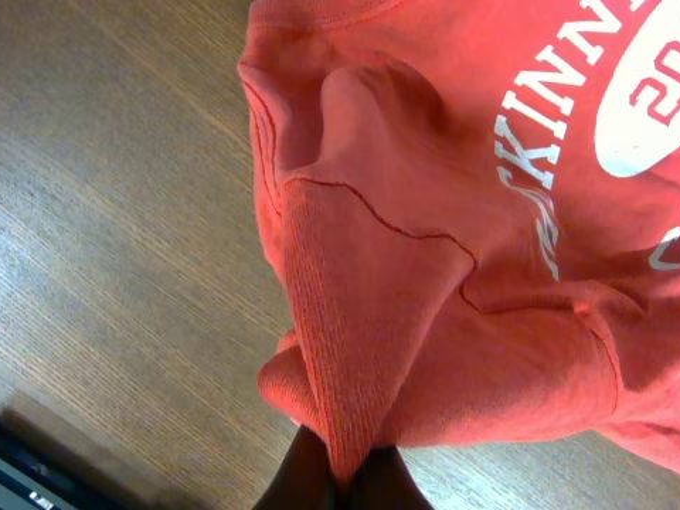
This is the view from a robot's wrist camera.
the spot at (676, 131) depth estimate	22cm.
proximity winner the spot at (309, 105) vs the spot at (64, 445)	The spot at (309, 105).
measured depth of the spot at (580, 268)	22cm.
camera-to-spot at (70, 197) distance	25cm.
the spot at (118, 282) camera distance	26cm.
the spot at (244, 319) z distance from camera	27cm.
